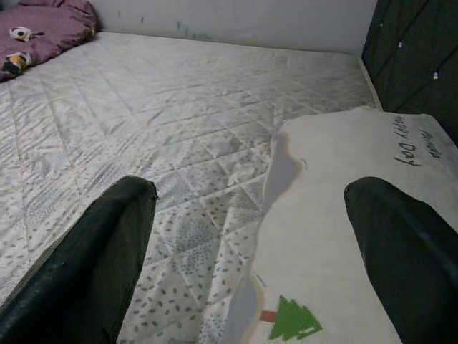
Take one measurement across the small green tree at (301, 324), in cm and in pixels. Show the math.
Real span ≈ 4.4 cm
Edge pixels: (274, 317), (321, 330)
Span in pixels = sqrt((321 - 274)^2 + (330 - 317)^2) = 49 px
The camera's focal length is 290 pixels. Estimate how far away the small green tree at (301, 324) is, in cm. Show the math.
Depth = focal length * real span / span in pixels = 290 * 4.4 / 49 = 26.0 cm
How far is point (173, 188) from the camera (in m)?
0.59
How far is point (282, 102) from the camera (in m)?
0.89
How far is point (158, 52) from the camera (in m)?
1.21
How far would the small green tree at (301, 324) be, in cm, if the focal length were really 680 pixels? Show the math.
Depth = focal length * real span / span in pixels = 680 * 4.4 / 49 = 61.1 cm
